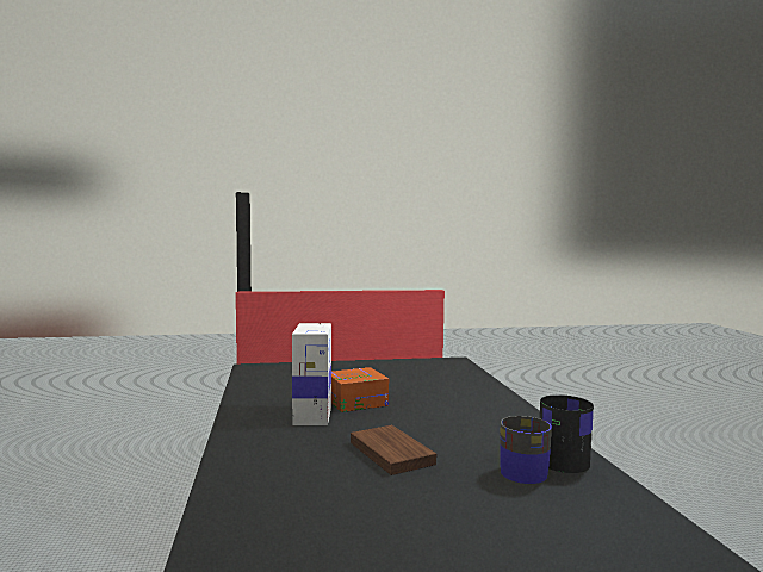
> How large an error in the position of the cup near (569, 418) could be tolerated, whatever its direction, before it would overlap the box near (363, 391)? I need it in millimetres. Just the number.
273
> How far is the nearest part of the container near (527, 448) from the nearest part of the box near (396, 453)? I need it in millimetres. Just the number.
77
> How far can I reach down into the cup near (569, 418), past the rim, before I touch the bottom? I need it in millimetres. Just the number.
72
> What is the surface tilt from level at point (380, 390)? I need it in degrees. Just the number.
90
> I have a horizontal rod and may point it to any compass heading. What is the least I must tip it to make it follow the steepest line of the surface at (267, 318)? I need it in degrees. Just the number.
90
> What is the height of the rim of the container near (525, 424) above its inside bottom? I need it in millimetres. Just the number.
58
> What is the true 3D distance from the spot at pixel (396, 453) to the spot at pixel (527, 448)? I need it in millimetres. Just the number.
159
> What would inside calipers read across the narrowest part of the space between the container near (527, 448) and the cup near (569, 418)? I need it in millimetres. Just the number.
7
